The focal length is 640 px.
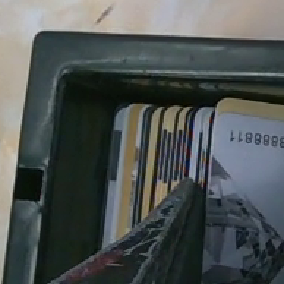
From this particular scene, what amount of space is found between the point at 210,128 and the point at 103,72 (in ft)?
0.09

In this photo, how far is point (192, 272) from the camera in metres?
0.12

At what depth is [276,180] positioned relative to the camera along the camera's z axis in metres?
0.14

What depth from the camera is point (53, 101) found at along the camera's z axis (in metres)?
0.15

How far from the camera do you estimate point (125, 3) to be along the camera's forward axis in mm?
229

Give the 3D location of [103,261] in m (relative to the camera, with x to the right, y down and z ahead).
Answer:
(-0.005, 0.018, 0.099)

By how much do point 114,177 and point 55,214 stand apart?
0.054 feet

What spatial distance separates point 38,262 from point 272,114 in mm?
61

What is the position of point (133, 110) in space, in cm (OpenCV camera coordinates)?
(-0.1, -0.8, 15.5)

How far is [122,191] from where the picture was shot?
6.10 inches

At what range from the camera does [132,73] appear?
0.464 feet

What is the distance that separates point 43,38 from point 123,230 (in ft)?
0.16

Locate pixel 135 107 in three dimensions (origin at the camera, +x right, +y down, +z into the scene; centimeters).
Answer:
(-0.1, -0.8, 15.5)

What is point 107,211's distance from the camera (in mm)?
157

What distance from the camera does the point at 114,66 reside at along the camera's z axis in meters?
0.14

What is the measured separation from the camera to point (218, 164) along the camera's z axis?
0.467 feet
